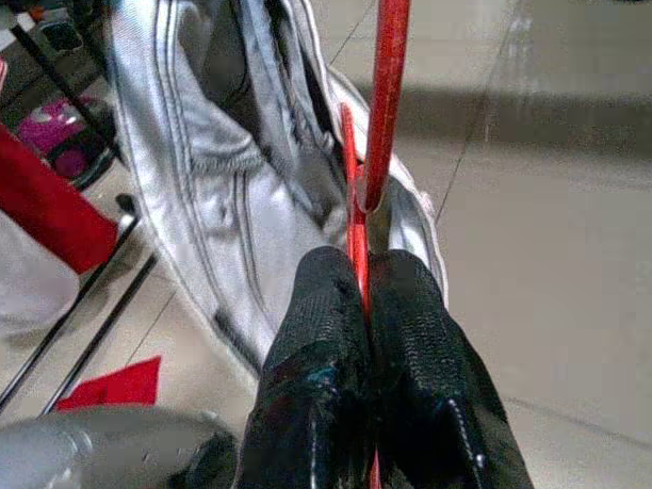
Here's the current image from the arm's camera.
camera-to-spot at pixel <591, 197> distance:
95 cm
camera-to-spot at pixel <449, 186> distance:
106 cm
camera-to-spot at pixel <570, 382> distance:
77 cm
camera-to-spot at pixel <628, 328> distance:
80 cm
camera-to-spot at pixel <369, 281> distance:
8 cm
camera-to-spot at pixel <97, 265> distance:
115 cm
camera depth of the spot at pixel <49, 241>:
93 cm
